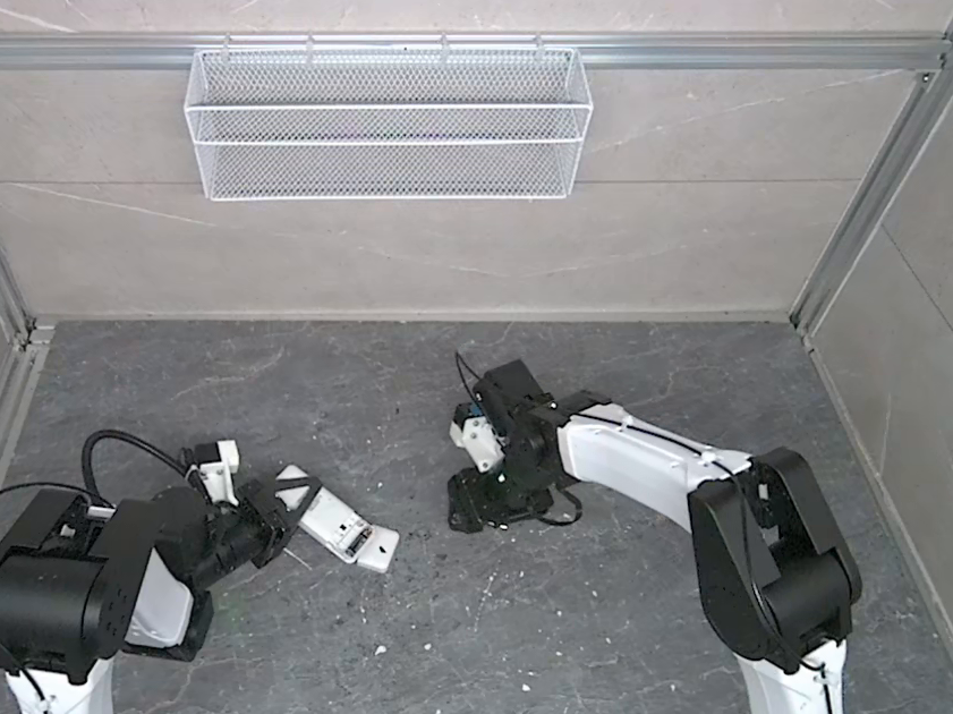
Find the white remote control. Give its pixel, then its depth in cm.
(331, 519), 94.1 cm
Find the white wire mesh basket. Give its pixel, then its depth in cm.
(516, 132), 89.9 cm
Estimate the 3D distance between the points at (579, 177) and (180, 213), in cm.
53.1
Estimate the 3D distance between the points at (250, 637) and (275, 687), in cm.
6.5
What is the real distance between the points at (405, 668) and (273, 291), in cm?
59.2
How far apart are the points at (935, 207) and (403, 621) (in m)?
0.815
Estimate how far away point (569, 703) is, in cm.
87.5
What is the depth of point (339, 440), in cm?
109.1
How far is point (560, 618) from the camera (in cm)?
94.0
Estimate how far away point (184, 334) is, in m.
1.213
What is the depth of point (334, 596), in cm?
95.2
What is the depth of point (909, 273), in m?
1.052
